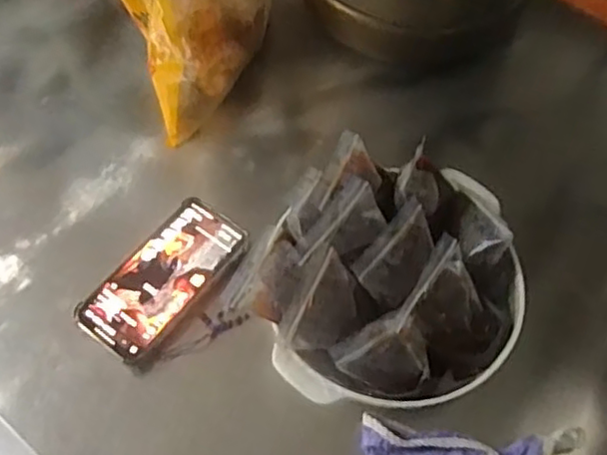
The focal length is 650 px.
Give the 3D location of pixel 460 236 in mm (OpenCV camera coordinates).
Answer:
(136, 8, 565)

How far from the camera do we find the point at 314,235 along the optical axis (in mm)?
541

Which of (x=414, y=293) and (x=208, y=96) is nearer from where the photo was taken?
(x=414, y=293)

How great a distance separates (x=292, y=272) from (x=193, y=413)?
0.147 m

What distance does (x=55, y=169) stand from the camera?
66.6 centimetres

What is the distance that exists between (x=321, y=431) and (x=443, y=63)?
0.400m

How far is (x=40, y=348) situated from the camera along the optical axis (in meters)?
0.575

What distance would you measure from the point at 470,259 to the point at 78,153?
40.7cm

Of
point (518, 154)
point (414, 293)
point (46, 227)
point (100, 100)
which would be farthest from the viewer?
point (518, 154)

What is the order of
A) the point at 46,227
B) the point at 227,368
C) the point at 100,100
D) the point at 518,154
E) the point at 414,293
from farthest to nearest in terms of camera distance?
1. the point at 518,154
2. the point at 100,100
3. the point at 46,227
4. the point at 227,368
5. the point at 414,293

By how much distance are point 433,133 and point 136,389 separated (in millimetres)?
389

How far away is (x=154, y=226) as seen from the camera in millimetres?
630

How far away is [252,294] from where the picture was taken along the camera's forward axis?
538mm

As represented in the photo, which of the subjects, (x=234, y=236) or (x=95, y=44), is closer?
(x=234, y=236)

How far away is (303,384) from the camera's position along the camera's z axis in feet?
1.692

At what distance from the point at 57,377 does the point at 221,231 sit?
19.1 centimetres

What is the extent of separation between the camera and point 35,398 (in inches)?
21.76

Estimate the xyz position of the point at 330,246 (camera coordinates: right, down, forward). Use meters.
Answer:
(0.023, 0.016, 0.537)

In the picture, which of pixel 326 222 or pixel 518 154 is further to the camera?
pixel 518 154

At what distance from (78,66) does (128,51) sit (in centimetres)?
6.5

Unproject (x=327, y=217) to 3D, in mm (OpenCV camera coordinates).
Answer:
(20, -9, 544)

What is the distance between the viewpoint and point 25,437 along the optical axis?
1.755ft

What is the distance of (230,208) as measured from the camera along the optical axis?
0.632 meters
